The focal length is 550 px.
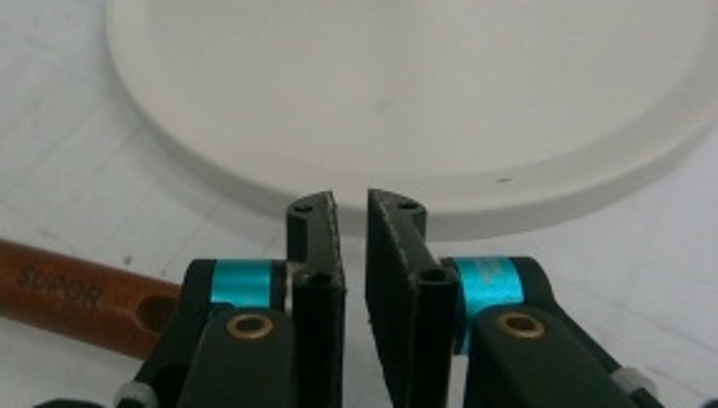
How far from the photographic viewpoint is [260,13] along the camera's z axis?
174 mm

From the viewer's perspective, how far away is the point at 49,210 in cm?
14.6

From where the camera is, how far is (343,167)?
141mm

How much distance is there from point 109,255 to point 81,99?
63mm

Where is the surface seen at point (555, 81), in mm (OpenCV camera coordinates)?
(52, -33, 156)

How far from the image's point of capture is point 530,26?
168 millimetres

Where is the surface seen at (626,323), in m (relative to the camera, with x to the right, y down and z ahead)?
(0.059, 0.027, 0.129)

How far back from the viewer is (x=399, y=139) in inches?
5.73

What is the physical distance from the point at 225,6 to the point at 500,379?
0.505 ft

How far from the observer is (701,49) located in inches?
6.38

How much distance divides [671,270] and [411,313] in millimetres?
91

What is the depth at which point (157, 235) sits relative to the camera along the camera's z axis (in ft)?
0.464

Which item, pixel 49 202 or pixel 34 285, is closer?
pixel 34 285

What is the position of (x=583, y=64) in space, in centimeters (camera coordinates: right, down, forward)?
(6.1, -3.8, 15.9)

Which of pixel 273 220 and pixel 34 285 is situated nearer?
pixel 34 285

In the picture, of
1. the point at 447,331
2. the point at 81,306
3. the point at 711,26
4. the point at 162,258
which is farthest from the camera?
the point at 711,26

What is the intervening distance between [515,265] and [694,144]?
9.6 centimetres

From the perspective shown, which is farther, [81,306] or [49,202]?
[49,202]

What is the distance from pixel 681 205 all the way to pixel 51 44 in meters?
0.203

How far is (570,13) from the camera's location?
0.171 m

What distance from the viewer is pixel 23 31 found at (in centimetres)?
19.0

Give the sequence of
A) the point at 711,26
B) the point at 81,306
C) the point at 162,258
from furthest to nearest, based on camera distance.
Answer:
the point at 711,26 → the point at 162,258 → the point at 81,306
